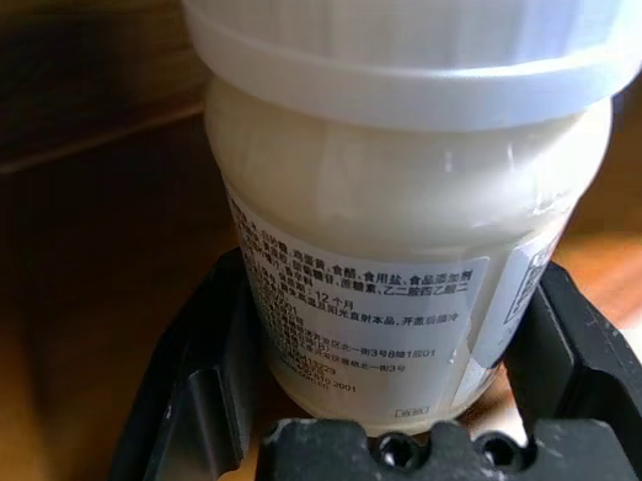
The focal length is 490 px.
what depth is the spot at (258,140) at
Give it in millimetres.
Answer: 58 millimetres
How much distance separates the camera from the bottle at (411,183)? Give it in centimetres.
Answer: 5.3 centimetres
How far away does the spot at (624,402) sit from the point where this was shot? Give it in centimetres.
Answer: 6.4 centimetres
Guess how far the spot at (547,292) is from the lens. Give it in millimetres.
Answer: 78 millimetres
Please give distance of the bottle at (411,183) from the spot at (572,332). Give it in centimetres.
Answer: 3.9 centimetres
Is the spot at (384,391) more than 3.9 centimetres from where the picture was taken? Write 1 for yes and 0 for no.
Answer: 1
